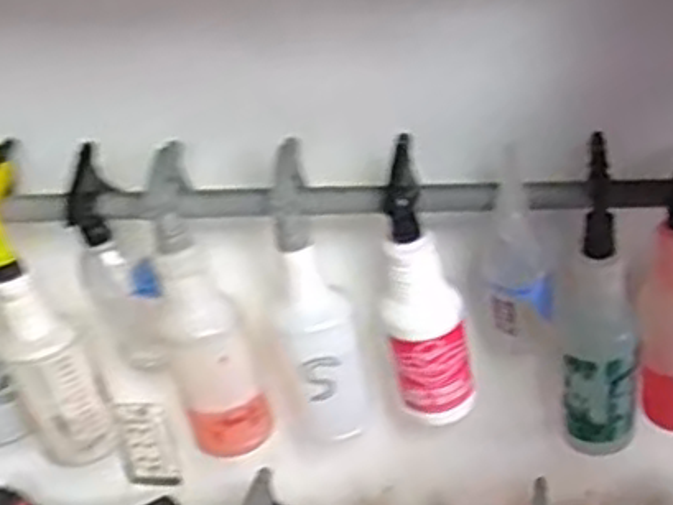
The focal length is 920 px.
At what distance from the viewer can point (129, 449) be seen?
3.931 ft

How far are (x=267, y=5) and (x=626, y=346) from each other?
52.9 centimetres

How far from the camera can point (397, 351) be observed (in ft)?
3.075

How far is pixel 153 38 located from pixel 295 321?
370 mm

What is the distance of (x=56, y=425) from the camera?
3.426 ft

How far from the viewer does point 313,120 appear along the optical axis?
1110mm

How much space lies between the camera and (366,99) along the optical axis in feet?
3.531

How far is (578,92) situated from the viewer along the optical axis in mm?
918

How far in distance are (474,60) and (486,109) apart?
5.1 centimetres

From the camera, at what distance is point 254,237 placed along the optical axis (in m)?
1.014

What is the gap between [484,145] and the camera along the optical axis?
101.2 centimetres

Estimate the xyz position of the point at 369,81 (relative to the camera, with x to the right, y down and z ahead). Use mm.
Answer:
(44, -185, 1063)

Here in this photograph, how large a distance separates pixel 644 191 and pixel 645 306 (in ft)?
0.386

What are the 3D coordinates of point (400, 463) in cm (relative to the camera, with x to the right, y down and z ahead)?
(8.0, 25.5, 110.6)

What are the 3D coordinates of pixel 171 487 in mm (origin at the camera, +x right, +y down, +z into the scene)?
(-196, 296, 1193)

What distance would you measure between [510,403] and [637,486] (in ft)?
0.657

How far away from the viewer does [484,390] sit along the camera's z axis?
1.036m
